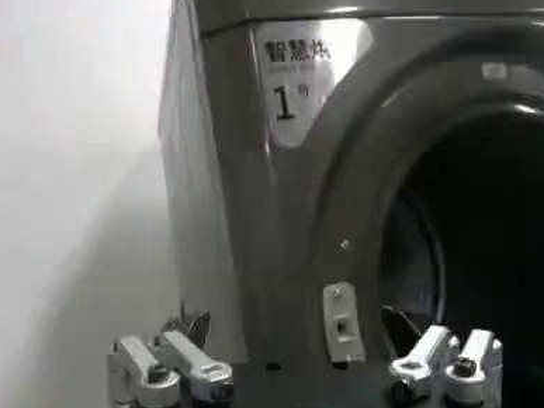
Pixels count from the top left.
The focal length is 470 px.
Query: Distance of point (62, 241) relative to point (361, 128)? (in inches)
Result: Roughly 33.8 inches
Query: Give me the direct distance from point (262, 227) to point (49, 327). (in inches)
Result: Roughly 32.6 inches
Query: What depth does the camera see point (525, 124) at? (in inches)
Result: Roughly 20.8 inches
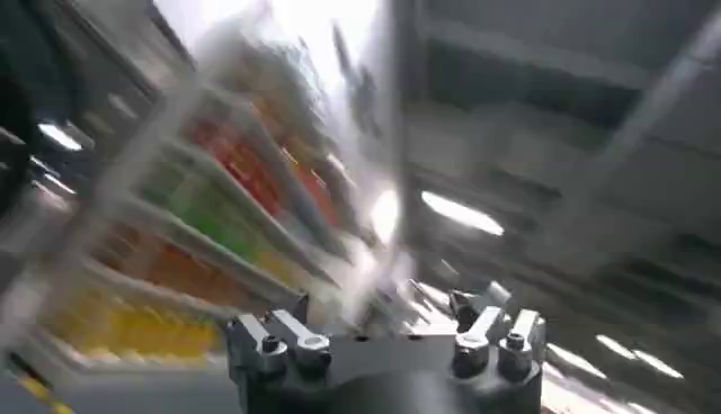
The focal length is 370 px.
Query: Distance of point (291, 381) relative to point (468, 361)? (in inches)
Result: Roughly 2.5 inches
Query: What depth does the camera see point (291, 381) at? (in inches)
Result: Roughly 5.1 inches
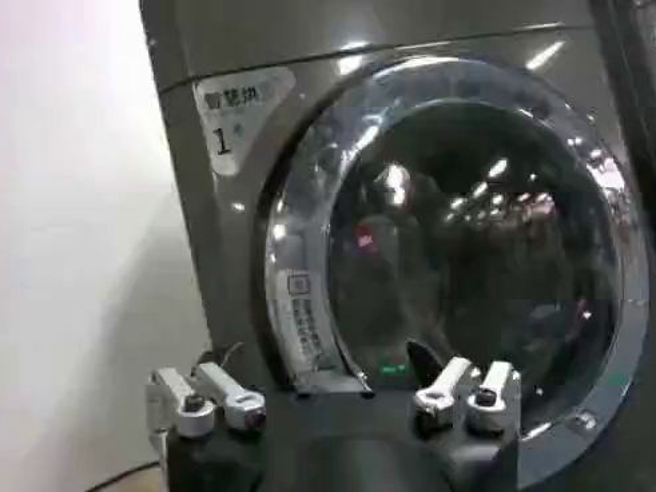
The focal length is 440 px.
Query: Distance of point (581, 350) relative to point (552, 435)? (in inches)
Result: Roughly 4.7 inches
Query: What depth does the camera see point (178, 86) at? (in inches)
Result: Roughly 20.6 inches
